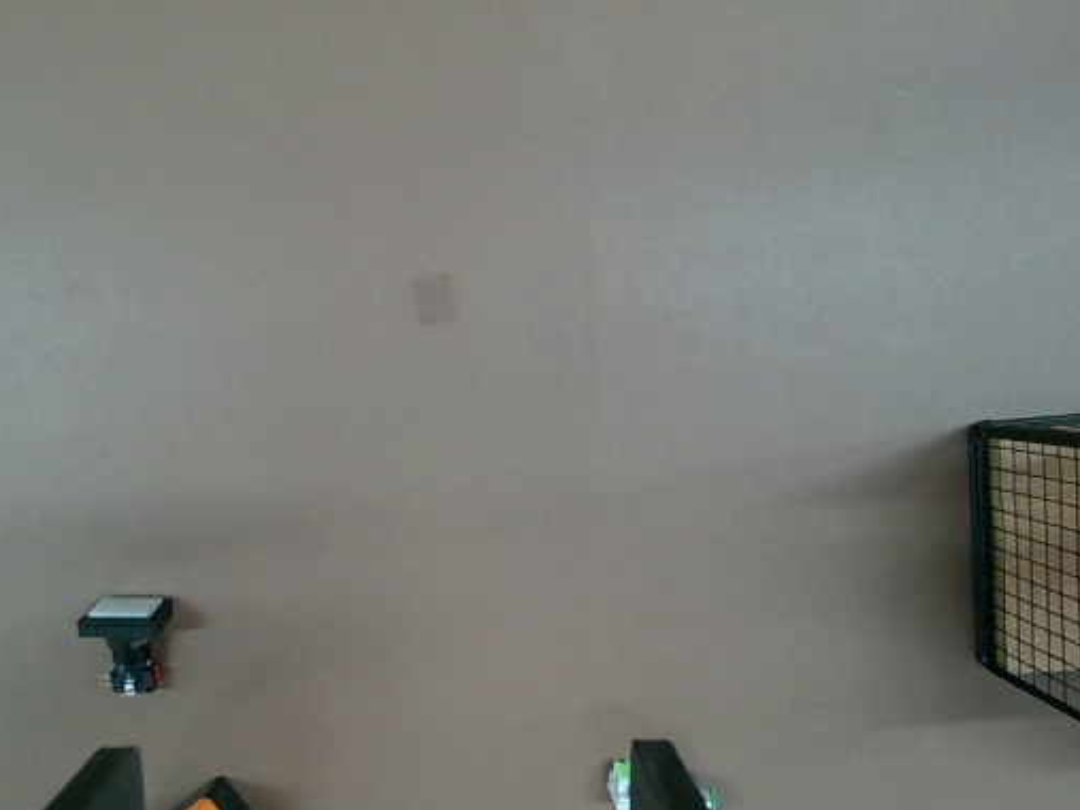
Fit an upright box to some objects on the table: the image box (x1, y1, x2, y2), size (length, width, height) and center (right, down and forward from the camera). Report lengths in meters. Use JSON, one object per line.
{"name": "black plastic device", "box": [77, 597, 173, 695], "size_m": [0.062, 0.049, 0.033], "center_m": [-0.262, 0.155, 0.495]}

